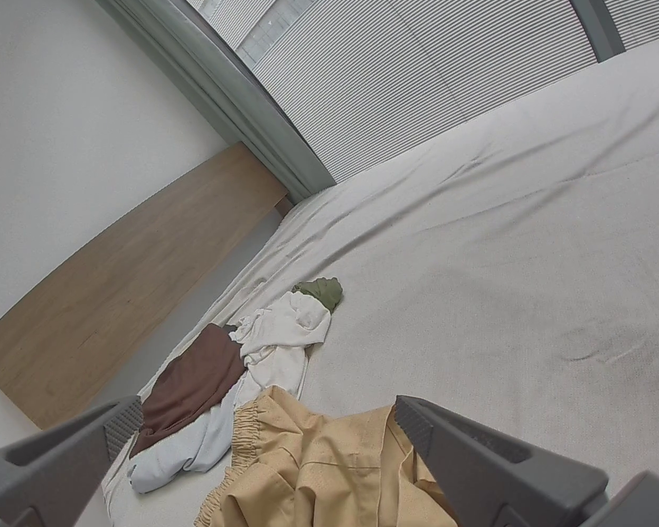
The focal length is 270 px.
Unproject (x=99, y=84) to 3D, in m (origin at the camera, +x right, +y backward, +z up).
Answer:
(-1.031, -0.848, 0.869)

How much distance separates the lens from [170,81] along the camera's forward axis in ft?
3.826

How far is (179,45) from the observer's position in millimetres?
987

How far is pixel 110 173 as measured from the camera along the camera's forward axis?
85.0 centimetres

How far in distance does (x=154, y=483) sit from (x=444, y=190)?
2.683 ft

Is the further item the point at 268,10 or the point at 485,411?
the point at 268,10

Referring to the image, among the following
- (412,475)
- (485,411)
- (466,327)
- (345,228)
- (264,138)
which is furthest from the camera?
(264,138)

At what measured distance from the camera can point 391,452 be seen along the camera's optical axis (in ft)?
0.608

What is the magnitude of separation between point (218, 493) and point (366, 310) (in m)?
0.339

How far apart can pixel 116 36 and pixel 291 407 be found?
192.0cm

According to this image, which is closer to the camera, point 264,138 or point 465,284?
point 465,284

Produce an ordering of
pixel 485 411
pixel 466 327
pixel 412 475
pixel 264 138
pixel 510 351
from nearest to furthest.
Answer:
pixel 412 475 < pixel 485 411 < pixel 510 351 < pixel 466 327 < pixel 264 138

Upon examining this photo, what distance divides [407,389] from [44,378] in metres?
0.967

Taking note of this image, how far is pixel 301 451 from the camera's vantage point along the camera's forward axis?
0.793ft

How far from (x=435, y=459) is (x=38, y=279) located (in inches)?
43.33

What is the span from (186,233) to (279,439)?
3.122 feet

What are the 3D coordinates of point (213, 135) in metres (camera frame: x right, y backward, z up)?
(-0.608, -1.314, 0.706)

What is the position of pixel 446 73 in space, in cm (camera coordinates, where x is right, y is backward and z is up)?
(49.4, -93.8, 73.1)

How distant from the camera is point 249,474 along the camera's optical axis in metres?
0.201

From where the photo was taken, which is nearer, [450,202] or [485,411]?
[485,411]

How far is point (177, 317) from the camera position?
91.6 cm

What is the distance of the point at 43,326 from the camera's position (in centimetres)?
53.5

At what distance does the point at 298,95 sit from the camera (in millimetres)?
1209
